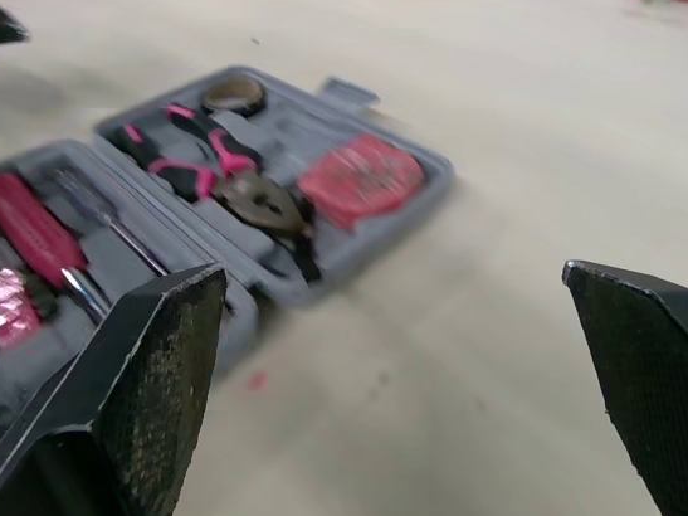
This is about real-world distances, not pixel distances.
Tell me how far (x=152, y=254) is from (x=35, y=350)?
6.0 cm

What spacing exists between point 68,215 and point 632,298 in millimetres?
259

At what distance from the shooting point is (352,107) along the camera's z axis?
295mm

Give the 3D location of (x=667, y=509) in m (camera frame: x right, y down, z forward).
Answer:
(0.048, 0.037, 0.071)

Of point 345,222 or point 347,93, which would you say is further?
point 347,93

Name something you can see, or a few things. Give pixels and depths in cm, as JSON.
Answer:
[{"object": "pliers", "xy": [228, 168], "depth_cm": 25.8}]

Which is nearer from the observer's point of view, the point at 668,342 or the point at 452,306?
the point at 668,342

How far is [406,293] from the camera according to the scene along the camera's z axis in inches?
8.26

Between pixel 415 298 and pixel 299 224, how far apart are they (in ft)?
0.204

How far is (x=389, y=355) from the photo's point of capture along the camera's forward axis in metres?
0.191

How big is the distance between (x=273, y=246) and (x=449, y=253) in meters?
0.080

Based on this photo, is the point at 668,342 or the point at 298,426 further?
the point at 298,426

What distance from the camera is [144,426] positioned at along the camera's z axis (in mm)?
64

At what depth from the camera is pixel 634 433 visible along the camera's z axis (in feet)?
0.258

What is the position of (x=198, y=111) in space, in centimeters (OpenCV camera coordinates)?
(-9.6, -9.6, 32.0)

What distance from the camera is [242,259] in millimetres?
211

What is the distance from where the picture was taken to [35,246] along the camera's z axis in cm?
22.8

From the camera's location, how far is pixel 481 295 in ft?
0.680
